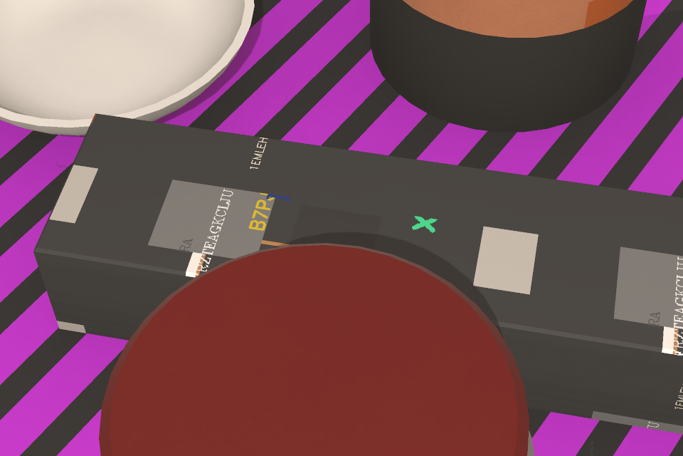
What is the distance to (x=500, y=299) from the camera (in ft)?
1.037

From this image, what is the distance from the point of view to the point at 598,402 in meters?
0.329

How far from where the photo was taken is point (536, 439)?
0.334 m

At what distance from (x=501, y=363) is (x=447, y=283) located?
1.9 cm

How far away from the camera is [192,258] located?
32.6 centimetres

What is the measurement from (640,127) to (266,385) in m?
0.224

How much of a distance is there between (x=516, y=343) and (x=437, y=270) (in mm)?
27

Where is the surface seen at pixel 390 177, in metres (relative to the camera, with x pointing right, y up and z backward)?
(0.013, 0.013, -0.341)

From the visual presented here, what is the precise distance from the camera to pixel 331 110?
408 millimetres

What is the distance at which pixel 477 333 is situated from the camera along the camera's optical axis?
21.7cm

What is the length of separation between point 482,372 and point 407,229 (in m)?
0.121

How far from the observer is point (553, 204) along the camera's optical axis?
1.098ft

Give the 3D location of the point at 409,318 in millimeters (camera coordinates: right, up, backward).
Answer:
(12, -15, -219)

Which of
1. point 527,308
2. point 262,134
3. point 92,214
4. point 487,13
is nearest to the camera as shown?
point 527,308

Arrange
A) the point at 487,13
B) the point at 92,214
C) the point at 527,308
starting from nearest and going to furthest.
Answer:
1. the point at 527,308
2. the point at 92,214
3. the point at 487,13

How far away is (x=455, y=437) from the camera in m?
0.205

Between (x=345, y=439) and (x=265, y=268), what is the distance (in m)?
0.037

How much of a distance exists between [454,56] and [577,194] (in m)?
0.067

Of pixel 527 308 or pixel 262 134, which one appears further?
pixel 262 134

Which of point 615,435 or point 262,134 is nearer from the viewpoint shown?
point 615,435

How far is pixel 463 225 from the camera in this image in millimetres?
331

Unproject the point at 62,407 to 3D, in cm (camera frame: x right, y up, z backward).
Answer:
(-7.4, -4.8, -34.2)
